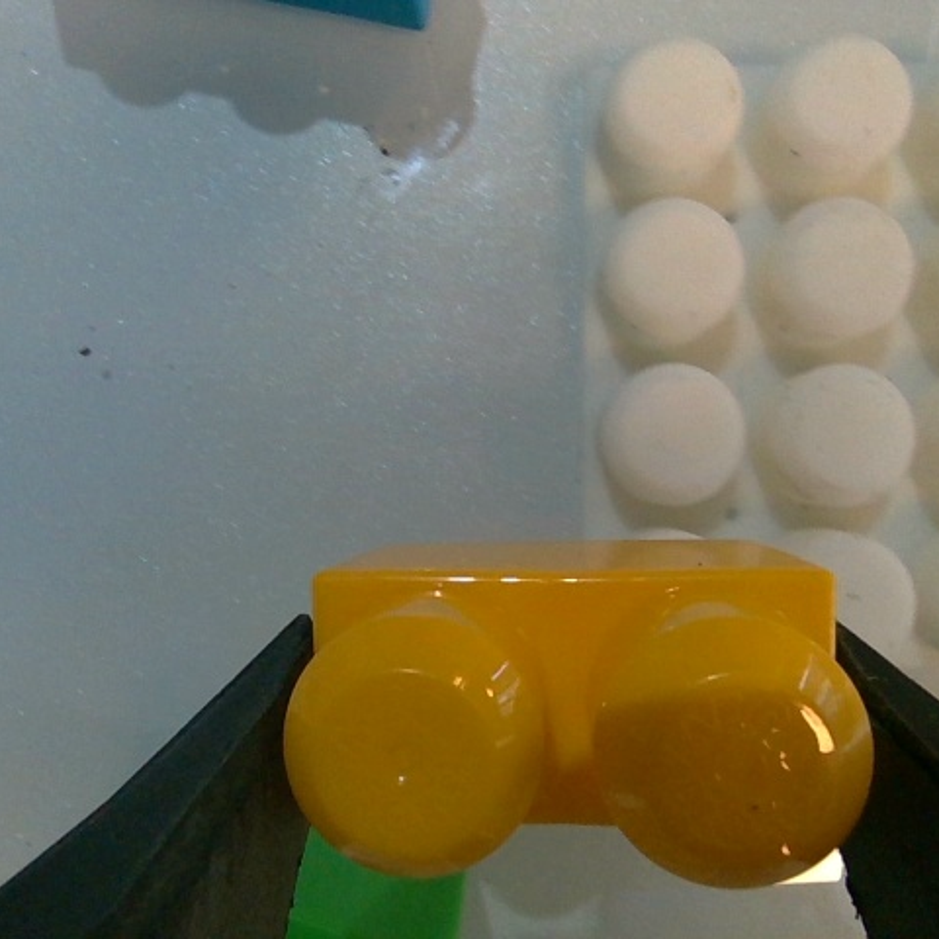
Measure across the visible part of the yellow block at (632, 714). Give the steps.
Physical span ≈ 5.5 cm
Endpoints: (288, 714), (863, 714)
Span in pixels = 863 − 288 = 575 px
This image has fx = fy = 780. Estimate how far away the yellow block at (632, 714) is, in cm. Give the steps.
Distance = focal length × physical span / span in pixels = 780 × 5.5 / 575 = 7.5 cm
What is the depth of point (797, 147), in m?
0.146
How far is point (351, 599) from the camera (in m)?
0.089
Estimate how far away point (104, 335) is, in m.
0.175
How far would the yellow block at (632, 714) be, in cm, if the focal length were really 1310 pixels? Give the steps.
Distance = focal length × physical span / span in pixels = 1310 × 5.5 / 575 = 12.5 cm
